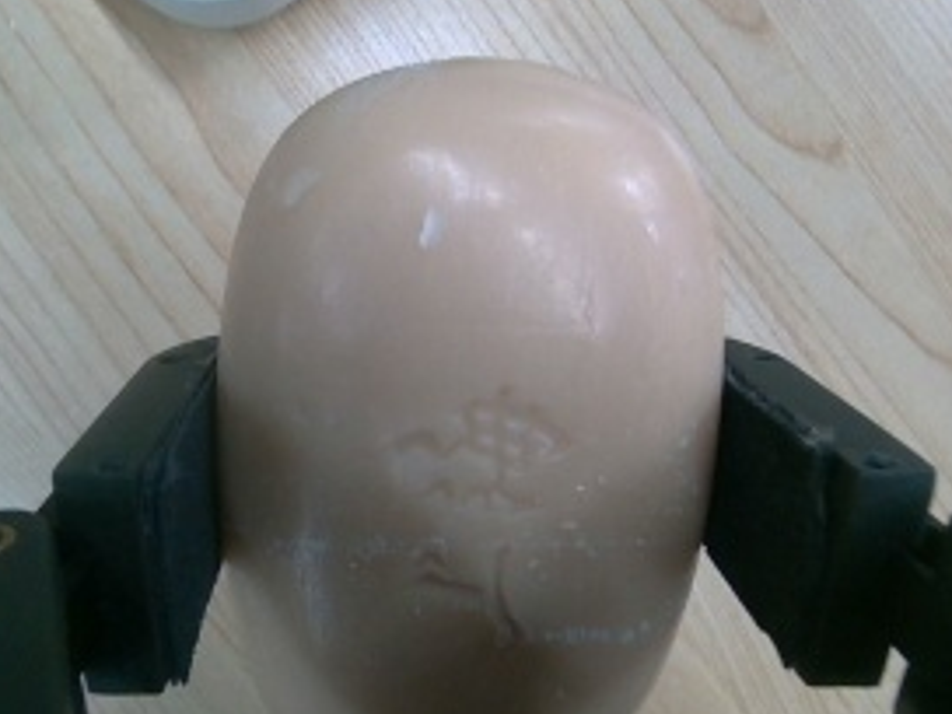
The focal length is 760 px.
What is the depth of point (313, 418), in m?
0.08
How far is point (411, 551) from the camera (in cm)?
7.8
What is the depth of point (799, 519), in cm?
7.4
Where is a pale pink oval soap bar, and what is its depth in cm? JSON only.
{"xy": [470, 334], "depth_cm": 7.3}
